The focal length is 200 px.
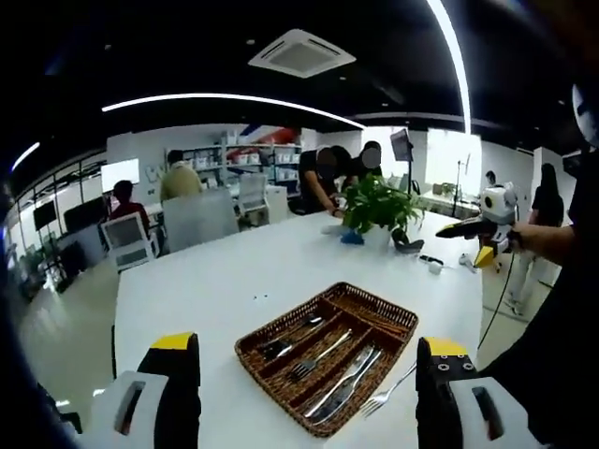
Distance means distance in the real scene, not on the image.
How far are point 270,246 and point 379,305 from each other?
22.98 inches

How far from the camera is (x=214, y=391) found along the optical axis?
0.266 meters

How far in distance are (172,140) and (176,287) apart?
174.12 inches

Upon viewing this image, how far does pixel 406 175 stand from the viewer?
1948mm

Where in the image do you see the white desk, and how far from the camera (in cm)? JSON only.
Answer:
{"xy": [215, 291], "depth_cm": 57.2}

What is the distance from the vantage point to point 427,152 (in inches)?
165.82

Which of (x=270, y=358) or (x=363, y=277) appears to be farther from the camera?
(x=363, y=277)

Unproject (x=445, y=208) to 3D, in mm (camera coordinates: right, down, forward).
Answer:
(2335, -584, 2789)

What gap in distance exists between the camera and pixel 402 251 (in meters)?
0.827

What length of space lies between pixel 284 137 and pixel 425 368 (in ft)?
19.271

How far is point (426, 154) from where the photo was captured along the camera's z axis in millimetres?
4258

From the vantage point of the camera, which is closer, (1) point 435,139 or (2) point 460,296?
(2) point 460,296

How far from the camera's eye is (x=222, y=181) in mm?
4142

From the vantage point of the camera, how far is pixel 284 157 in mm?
5007

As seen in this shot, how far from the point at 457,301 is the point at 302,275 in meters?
0.548

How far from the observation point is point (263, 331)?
1.286 ft

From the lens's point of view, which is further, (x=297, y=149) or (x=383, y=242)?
(x=297, y=149)

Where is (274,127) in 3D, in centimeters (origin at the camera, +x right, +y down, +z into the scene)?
(-99.9, -319.4, 479.2)
